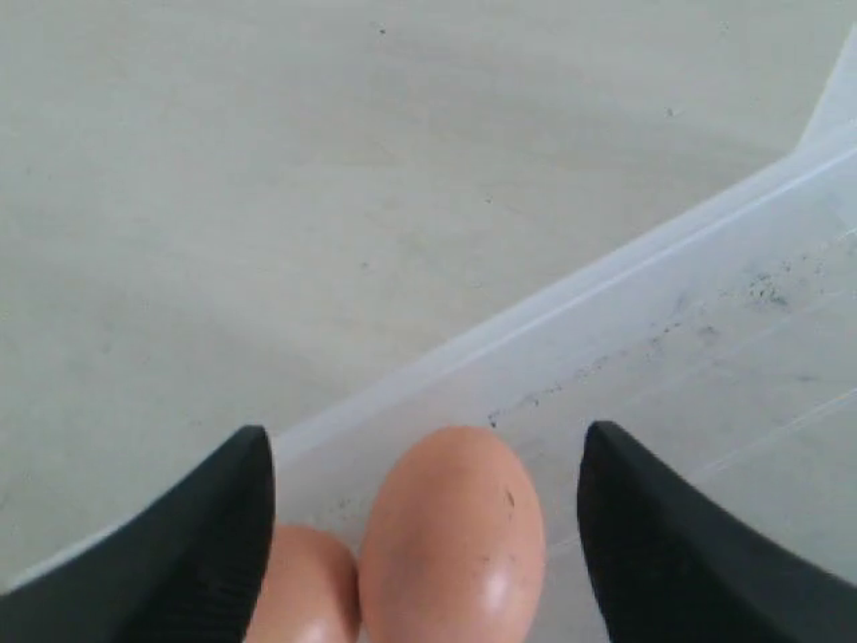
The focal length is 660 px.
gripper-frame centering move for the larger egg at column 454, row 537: Right 0.7 cm, down 2.5 cm.
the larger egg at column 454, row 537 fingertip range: 2.8 cm.
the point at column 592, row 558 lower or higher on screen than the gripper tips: Lower.
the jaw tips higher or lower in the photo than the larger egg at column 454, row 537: Higher.
